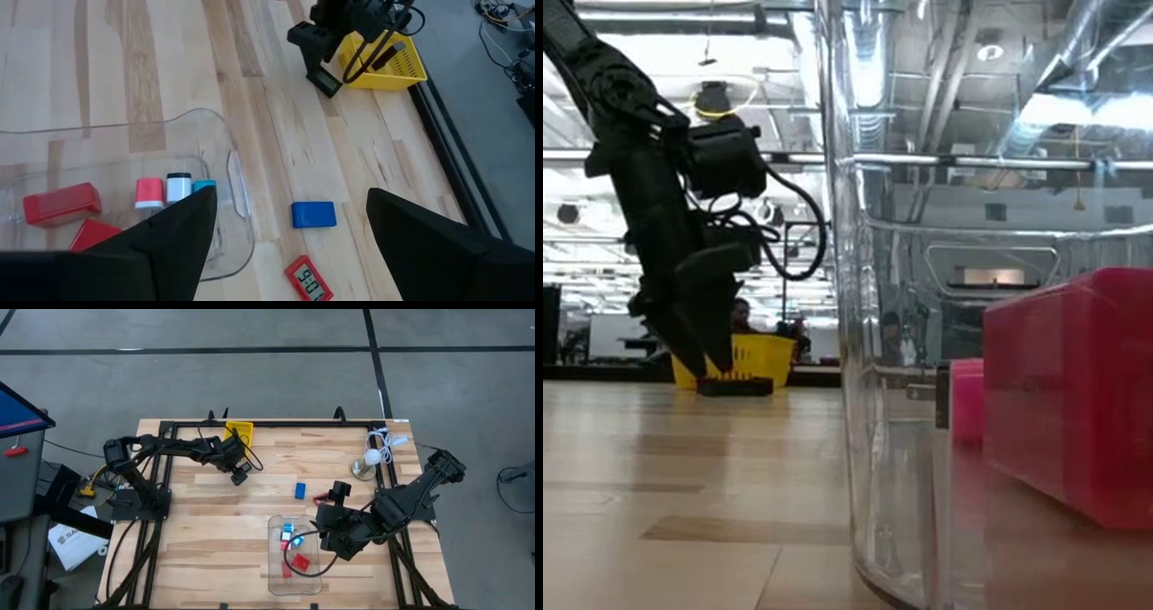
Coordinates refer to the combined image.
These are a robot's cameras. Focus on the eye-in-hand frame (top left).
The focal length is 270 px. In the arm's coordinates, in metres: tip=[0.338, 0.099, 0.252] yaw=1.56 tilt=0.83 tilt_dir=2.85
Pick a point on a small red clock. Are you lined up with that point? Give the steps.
Small red clock: pixel (307, 280)
Spot straight below the gripper: (213, 249)
Offset right in the image ~ 0.122 m
Offset up in the image ~ -0.035 m
Image right, in the arm's axes = (cos(yaw), sin(yaw)) = (cos(1.56), sin(1.56)) = (0.011, 1.000)
Image up, in the arm's axes = (-sin(yaw), cos(yaw)) = (-1.000, 0.011)
Move = offset right * image right + offset up * image up = 0.122 * (0.011, 1.000) + (-0.035) * (-1.000, 0.011) = (0.036, 0.122) m
Target = tip + move = (0.338, 0.099) + (0.036, 0.122) = (0.374, 0.221) m
Distance to move = sqrt(0.036**2 + 0.122**2) = 0.127 m
Lined up (within 0.02 m)? 0.127 >= 0.02, so no
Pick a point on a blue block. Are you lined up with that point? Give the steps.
Blue block: pixel (314, 214)
Spot straight below the gripper: (213, 249)
Offset right in the image ~ 0.135 m
Offset up in the image ~ 0.050 m
Image right, in the arm's axes = (cos(yaw), sin(yaw)) = (cos(1.56), sin(1.56)) = (0.011, 1.000)
Image up, in the arm's axes = (-sin(yaw), cos(yaw)) = (-1.000, 0.011)
Move = offset right * image right + offset up * image up = 0.135 * (0.011, 1.000) + 0.050 * (-1.000, 0.011) = (-0.049, 0.136) m
Target = tip + move = (0.338, 0.099) + (-0.049, 0.136) = (0.289, 0.235) m
Distance to move = sqrt((-0.049)**2 + 0.136**2) = 0.145 m
Lined up (within 0.02 m)? 0.145 >= 0.02, so no
